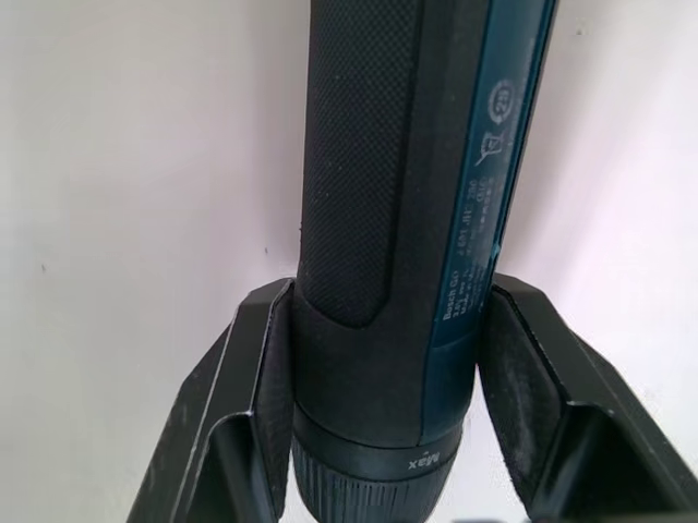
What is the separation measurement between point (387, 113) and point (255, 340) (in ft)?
0.132

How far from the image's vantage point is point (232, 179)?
4.44 inches

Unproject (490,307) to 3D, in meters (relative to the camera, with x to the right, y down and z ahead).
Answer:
(0.026, 0.009, 0.080)

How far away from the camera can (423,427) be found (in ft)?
0.262

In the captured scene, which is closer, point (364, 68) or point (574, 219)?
point (364, 68)

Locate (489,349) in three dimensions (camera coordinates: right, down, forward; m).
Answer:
(0.026, 0.017, 0.081)

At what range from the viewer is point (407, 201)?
2.49 inches

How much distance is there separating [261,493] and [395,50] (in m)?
0.068

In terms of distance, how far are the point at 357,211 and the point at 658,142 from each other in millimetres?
83

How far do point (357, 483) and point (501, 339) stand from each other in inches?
1.61

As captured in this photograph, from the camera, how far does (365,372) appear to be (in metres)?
0.075

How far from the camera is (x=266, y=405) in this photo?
0.212ft

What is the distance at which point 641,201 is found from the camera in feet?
0.351

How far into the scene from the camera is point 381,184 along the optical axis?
64 millimetres

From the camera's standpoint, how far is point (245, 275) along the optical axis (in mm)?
124

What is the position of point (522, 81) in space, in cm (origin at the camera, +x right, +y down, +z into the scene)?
(2.5, -2.6, 6.1)

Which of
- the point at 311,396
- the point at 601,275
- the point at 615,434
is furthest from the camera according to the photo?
the point at 601,275

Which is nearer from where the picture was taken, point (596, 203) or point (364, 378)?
point (364, 378)

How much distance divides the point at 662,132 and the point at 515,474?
86 millimetres

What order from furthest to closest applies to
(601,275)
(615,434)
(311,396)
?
(601,275) > (311,396) > (615,434)

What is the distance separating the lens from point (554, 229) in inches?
4.43

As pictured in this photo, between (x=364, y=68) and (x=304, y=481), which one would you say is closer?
(x=364, y=68)

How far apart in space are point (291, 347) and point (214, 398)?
25 mm
